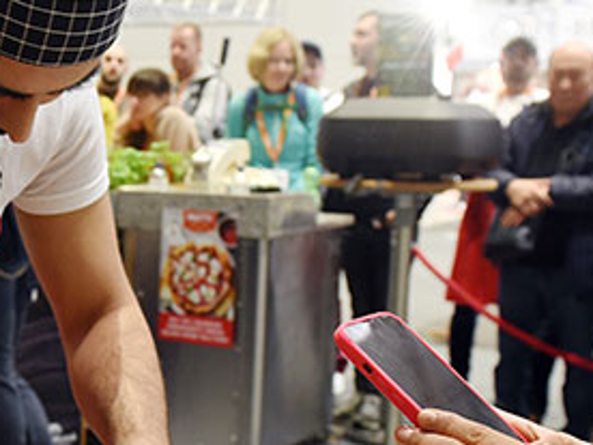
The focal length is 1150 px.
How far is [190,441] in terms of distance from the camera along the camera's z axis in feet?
15.3

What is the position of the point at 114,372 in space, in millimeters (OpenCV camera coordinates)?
(-253, 209, 1574)

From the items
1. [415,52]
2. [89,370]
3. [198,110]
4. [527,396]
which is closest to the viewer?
[89,370]

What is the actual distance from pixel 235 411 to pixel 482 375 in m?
2.60

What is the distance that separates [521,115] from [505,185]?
571 millimetres

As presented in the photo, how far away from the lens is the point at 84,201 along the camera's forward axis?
63.8 inches

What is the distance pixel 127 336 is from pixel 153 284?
126 inches

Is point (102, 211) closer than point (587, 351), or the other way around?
point (102, 211)

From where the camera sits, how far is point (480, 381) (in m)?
6.62

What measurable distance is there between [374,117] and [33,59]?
9.65ft

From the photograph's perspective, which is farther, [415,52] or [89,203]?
[415,52]

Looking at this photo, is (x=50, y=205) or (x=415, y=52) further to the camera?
(x=415, y=52)

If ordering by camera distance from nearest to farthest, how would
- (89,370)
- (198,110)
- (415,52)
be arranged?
1. (89,370)
2. (415,52)
3. (198,110)

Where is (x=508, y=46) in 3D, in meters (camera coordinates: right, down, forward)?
(1.19, -1.00, 6.72)

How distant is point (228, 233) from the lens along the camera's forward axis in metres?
4.44

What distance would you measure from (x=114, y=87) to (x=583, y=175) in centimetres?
240

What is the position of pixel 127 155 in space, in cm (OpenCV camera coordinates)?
(-73, -29, 491)

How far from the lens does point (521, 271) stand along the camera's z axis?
16.3ft

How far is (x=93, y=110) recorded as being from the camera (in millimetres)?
1603

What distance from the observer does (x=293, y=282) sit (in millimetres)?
4644

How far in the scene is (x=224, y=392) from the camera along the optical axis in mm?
4555

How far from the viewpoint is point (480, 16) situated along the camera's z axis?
2279 cm

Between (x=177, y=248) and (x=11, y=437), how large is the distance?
1112 mm
